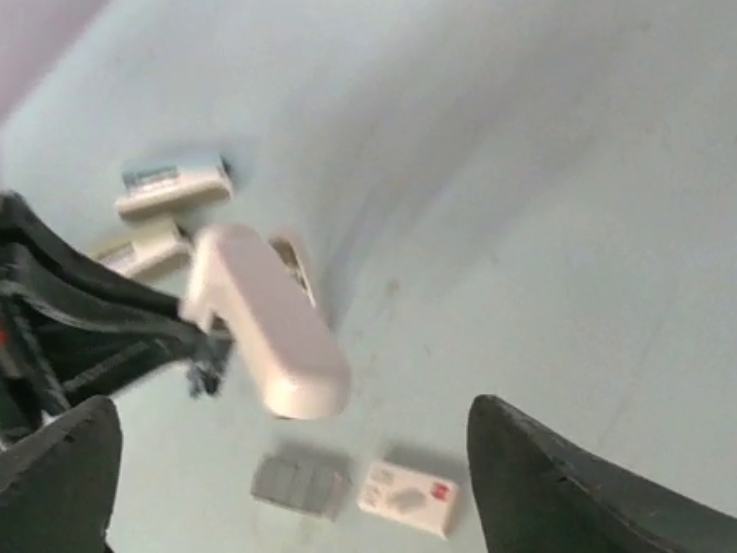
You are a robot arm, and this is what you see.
deeper object, pixel (241, 518) vs pixel (127, 253) ... pixel (127, 253)
the small grey block at pixel (301, 483) vs pixel (147, 314) nearer camera ... pixel (147, 314)
distance to pixel (156, 502) minus distance to pixel (62, 261) ... 18.5 centimeters
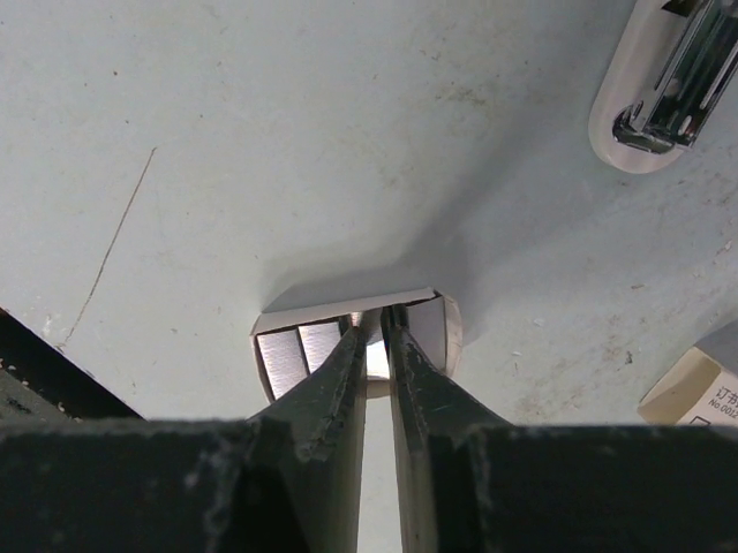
deeper object, the staples at pixel (293, 351) vs pixel (614, 408) ... pixel (614, 408)
pixel (692, 408) vs the pale blue-green worktop at pixel (173, 138) nearer camera ... the pale blue-green worktop at pixel (173, 138)
distance to the small white cardboard box at pixel (737, 409) minus distance to pixel (145, 139) ... 2.5 centimeters
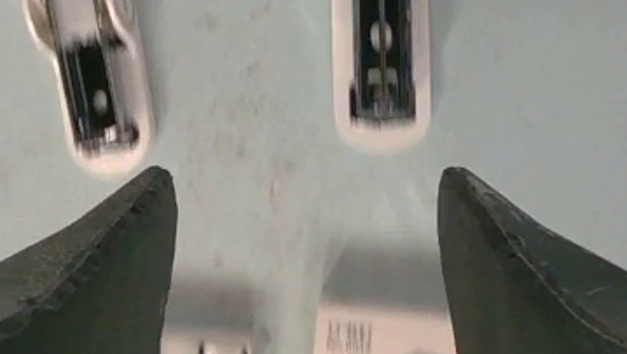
pixel (564, 258) vs pixel (79, 124) nearer camera ... pixel (564, 258)
